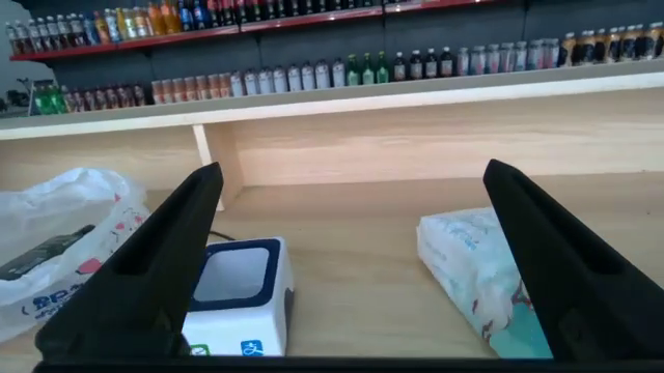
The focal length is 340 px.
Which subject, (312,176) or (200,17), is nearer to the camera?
(312,176)

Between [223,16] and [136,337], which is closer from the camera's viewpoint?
[136,337]

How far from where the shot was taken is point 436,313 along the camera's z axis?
0.328 m

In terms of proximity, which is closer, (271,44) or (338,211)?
(338,211)

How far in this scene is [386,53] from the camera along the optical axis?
1.960 metres

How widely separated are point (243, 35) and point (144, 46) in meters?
0.621

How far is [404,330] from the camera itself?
314mm

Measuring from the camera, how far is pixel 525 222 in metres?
0.098

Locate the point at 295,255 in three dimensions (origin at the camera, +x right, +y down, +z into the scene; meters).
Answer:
(-0.045, 0.091, 0.445)

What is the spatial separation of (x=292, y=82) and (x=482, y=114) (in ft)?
5.423

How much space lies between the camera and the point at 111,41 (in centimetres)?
192.0

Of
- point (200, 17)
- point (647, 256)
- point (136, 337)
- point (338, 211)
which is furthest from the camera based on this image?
point (200, 17)

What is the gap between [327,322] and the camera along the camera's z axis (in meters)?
0.332

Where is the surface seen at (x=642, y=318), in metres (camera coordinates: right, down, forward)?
(0.060, 0.025, 0.064)

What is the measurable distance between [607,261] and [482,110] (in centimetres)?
50.7

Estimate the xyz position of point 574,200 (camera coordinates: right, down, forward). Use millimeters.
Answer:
(363, 20, 495)

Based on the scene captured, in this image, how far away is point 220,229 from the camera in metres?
0.531

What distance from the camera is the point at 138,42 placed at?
1898 millimetres

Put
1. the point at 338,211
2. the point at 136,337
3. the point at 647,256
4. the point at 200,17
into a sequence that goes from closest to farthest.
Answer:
the point at 136,337 → the point at 647,256 → the point at 338,211 → the point at 200,17

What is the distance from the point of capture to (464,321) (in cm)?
31.4

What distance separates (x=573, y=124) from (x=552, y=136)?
0.105 feet

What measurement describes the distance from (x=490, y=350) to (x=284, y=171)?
1.482 feet

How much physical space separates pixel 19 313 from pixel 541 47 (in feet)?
6.684
